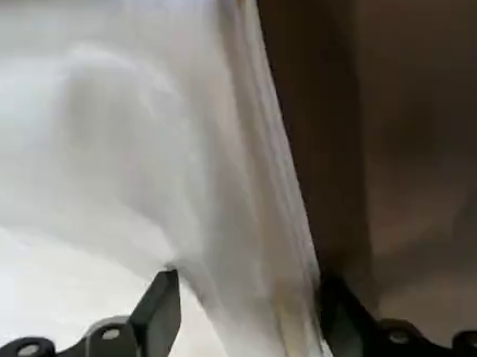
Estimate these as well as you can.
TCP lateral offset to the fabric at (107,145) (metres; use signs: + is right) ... -0.036
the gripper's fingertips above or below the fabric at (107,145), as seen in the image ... below
